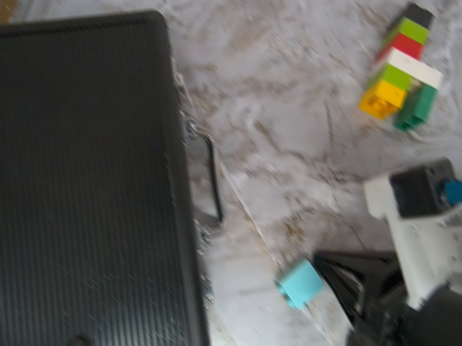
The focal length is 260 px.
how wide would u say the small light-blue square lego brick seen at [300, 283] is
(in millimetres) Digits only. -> 42
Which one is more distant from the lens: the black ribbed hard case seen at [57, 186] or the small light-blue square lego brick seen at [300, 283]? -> small light-blue square lego brick
